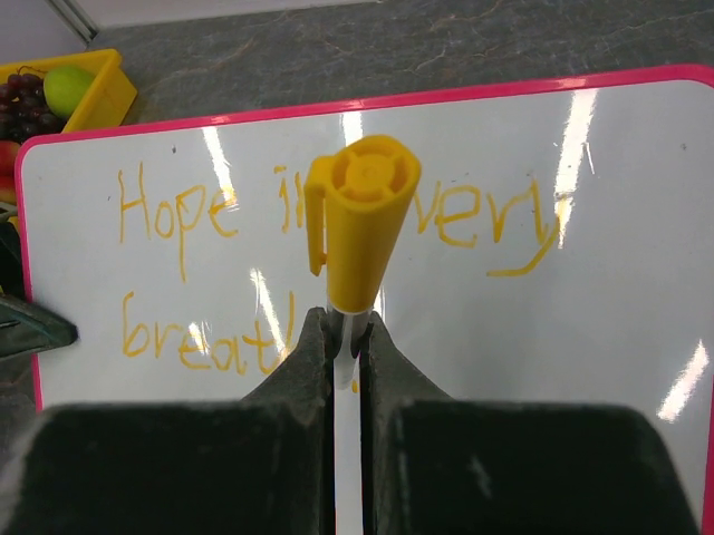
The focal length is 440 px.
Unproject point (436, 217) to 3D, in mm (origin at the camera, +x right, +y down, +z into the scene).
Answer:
(40, -25, 212)

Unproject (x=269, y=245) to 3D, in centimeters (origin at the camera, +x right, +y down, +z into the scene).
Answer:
(-4.7, -1.2, 24.2)

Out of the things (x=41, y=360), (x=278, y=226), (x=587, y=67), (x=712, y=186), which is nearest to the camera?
(x=712, y=186)

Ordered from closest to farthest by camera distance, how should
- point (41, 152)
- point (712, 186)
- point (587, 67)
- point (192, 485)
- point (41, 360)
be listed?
1. point (192, 485)
2. point (712, 186)
3. point (41, 152)
4. point (41, 360)
5. point (587, 67)

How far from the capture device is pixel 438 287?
0.215 m

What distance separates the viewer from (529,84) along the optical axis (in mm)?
192

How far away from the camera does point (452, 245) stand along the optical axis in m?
0.212

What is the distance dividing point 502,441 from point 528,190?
0.182 metres

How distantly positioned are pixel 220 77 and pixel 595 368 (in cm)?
57.7

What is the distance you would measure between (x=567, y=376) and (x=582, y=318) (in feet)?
0.092

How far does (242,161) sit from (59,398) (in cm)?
22.2

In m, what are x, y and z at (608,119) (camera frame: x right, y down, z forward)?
(0.107, -0.063, 0.183)

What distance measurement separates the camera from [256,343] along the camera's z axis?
25.3cm

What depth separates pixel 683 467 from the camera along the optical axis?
0.188m

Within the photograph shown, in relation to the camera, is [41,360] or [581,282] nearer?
[581,282]

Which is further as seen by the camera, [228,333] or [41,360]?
[41,360]

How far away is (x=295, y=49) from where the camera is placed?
57.1cm

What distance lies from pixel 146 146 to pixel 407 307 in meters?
0.179

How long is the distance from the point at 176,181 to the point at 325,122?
96 mm

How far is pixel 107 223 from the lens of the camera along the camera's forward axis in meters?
0.271

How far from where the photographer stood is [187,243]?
25.6 centimetres

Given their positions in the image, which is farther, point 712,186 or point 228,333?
point 228,333

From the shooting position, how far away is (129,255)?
26.9 cm
